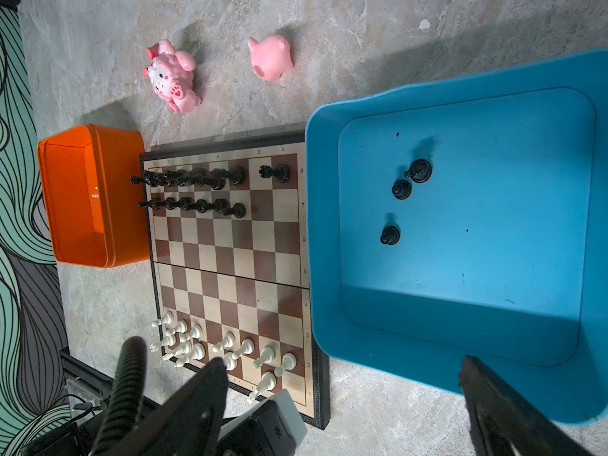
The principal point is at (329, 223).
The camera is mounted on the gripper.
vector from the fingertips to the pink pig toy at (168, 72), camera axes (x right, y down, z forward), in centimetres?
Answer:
(-19.1, -20.8, 18.9)
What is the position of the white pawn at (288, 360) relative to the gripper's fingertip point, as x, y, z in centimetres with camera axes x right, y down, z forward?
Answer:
(-5.6, 8.3, 17.5)
